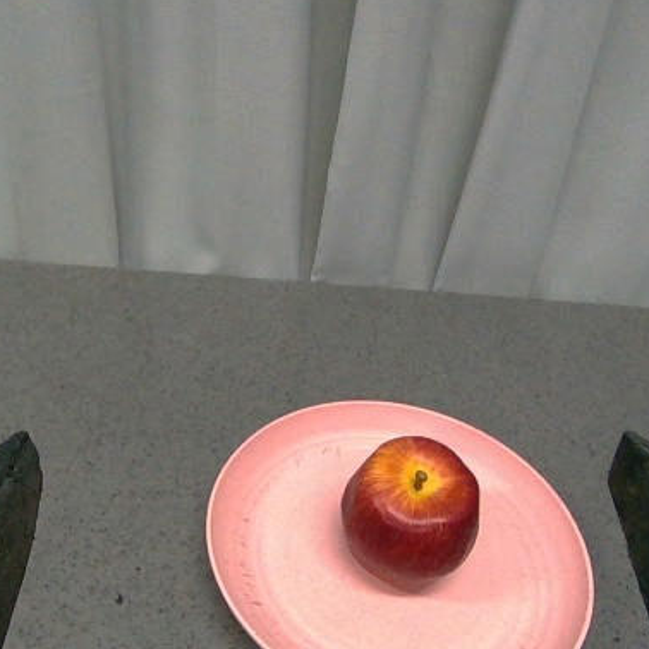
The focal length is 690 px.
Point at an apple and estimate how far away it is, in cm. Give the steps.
Pixel: (411, 503)
Edge pixels: (360, 564), (462, 462)
Span in pixels = √((462 - 360)² + (564 - 462)²) = 144 px
Physical span ≈ 8.1 cm
Depth = focal length × physical span / span in pixels = 690 × 8.1 / 144 = 38.8 cm
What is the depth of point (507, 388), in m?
0.58
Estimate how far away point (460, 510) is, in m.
0.37
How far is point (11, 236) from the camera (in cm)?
71.6
